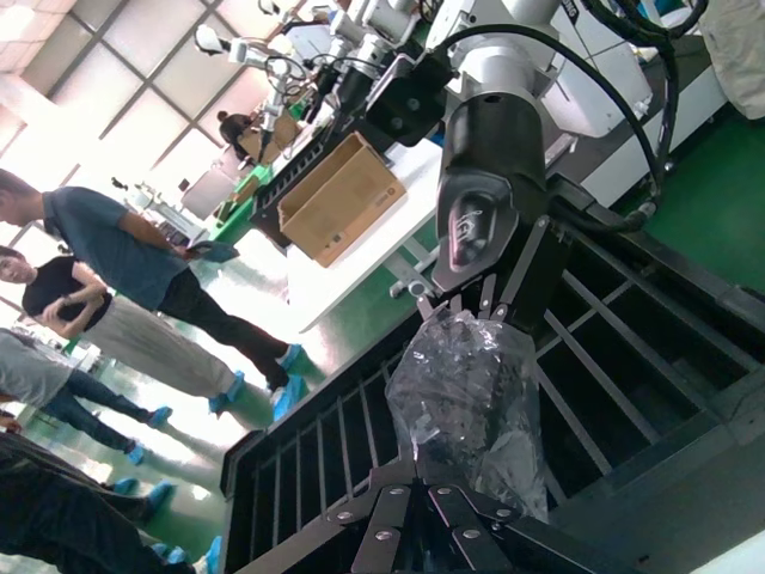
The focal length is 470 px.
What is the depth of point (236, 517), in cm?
56.7
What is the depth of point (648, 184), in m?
1.533
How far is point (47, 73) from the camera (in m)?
5.434
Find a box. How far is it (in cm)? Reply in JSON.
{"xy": [349, 190], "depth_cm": 116.6}
